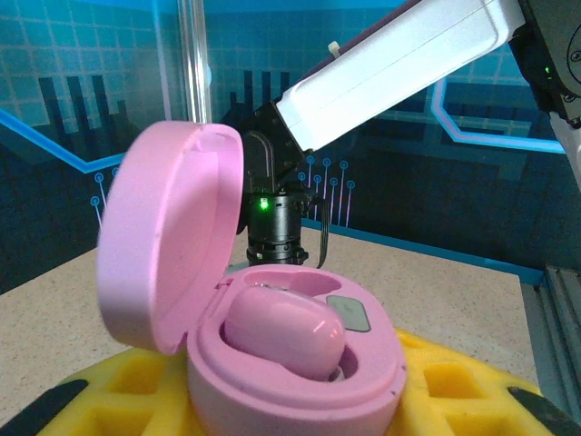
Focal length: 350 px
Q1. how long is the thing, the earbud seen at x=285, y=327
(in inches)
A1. 0.8in.

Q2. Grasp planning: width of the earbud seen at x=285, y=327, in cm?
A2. 1.2cm.

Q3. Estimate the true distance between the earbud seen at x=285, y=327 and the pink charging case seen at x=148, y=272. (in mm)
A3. 23mm.

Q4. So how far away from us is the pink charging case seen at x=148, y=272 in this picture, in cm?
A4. 4.4cm.

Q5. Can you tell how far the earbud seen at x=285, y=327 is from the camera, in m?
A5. 0.055m.

